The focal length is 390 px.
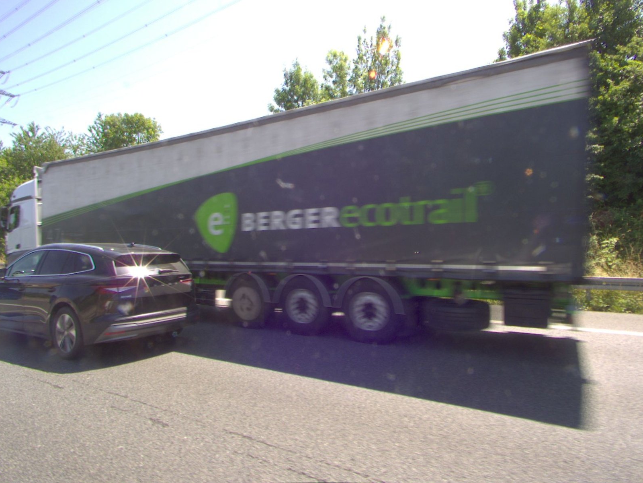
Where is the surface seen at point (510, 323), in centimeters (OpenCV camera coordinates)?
(269, 112, 559)

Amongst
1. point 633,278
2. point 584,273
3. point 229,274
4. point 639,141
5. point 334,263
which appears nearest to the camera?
point 584,273

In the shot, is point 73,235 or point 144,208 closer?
point 144,208

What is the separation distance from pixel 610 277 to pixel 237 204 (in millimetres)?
6067

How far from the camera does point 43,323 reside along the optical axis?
582 centimetres

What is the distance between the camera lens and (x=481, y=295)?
19.6ft

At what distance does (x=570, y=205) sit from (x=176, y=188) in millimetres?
7345

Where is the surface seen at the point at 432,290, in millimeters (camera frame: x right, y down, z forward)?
(1794, 756, 6370)

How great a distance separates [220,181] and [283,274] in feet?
7.44

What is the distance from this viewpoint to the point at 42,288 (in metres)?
5.91

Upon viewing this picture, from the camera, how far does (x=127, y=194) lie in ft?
31.6

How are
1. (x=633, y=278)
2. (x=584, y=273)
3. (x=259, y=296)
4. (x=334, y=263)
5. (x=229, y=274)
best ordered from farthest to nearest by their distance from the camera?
(x=633, y=278) → (x=229, y=274) → (x=259, y=296) → (x=334, y=263) → (x=584, y=273)

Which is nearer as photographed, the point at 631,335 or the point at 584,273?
the point at 584,273

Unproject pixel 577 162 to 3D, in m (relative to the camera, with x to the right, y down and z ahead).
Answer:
(3.13, -0.93, 4.84)

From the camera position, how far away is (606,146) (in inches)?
185

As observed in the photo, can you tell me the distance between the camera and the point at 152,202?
30.0 ft

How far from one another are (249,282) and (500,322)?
176 inches

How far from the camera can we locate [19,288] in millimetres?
6263

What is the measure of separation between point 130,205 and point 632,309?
12.4m

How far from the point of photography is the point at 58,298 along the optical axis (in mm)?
5580

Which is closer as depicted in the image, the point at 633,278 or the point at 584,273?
the point at 584,273

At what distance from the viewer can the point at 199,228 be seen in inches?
328

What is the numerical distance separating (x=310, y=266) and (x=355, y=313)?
1.24m
